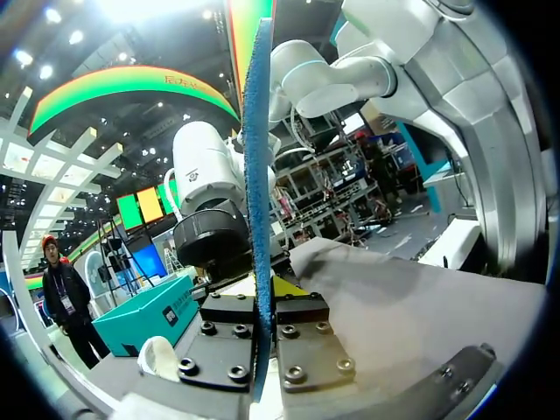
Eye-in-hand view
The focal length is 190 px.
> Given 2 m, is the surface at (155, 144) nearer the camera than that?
no
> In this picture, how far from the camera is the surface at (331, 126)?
That's 2.39 m.
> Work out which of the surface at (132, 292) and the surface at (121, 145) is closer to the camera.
The surface at (132, 292).
